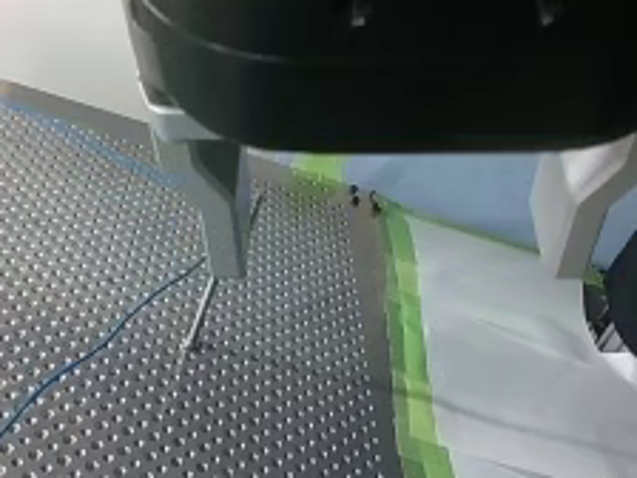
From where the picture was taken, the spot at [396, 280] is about 990 mm away.
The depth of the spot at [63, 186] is 906 mm.
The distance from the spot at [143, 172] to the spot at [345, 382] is 359 mm.
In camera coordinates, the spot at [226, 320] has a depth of 821 mm.
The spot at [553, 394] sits 930 mm from the camera.
